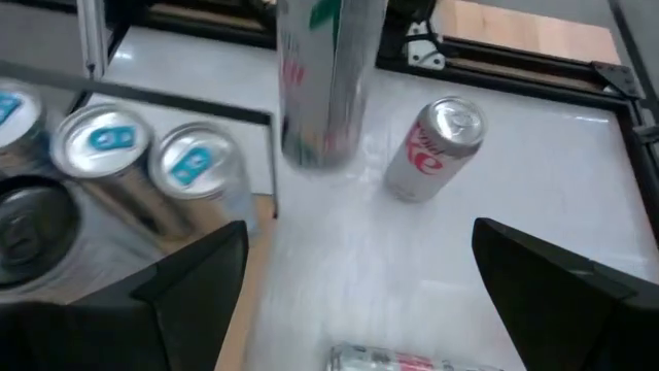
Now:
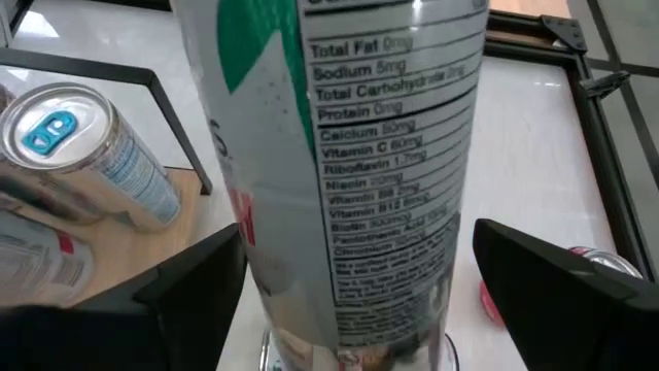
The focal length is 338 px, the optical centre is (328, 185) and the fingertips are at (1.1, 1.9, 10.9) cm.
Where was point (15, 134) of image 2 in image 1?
[162, 165]
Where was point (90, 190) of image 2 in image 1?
[203, 215]
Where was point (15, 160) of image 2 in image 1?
[162, 189]
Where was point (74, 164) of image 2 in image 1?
[209, 196]
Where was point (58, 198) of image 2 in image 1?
[163, 217]
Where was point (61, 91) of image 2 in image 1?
[196, 130]
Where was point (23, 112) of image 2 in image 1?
[167, 146]
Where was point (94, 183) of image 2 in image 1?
[213, 211]
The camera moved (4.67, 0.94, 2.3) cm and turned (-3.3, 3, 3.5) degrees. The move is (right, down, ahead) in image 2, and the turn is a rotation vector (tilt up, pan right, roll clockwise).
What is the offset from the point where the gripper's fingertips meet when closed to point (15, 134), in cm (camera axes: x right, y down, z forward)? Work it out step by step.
Match in image 1: (162, 165)
Lens distortion: small
With the camera's turn undone = (162, 165) rotated by (3.3, -3, -3.5) degrees = (137, 156)
Shift in x = 137 - 15 = 122 px
Pixels from centre = 137 - 328 = -191 px
Depth = (focal length * move right - pixels from centre * move ahead) / shift = (338 * 4.67 - (-191) * 2.3) / 122 = (1578.46 - (-439.3)) / 122 = 2017.76 / 122 = 16.5 cm
Right of the camera: about -15.5 cm
Down from the camera: about -2.5 cm
Offset = (right, down, depth) - fingertips = (-15.5, -2.5, 16.5) - (1.1, 1.9, 10.9) = (-16.6, -4.4, 5.6) cm
Between the fingers? no
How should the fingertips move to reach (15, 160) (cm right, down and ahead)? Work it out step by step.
Match in image 1: (162, 189)
Lens distortion: small
With the camera's turn undone = (162, 189) rotated by (3.3, -3, -3.5) degrees = (139, 180)
Shift in x = 139 - 15 = 124 px
Pixels from centre = 139 - 328 = -189 px
Depth = (focal length * move right - pixels from centre * move ahead) / shift = (338 * 4.67 - (-189) * 2.3) / 124 = (1578.46 - (-434.7)) / 124 = 2013.16 / 124 = 16.2 cm
Right of the camera: about -15.2 cm
Down from the camera: about -1.2 cm
Offset = (right, down, depth) - fingertips = (-15.2, -1.2, 16.2) - (1.1, 1.9, 10.9) = (-16.3, -3.1, 5.3) cm
Between the fingers? no
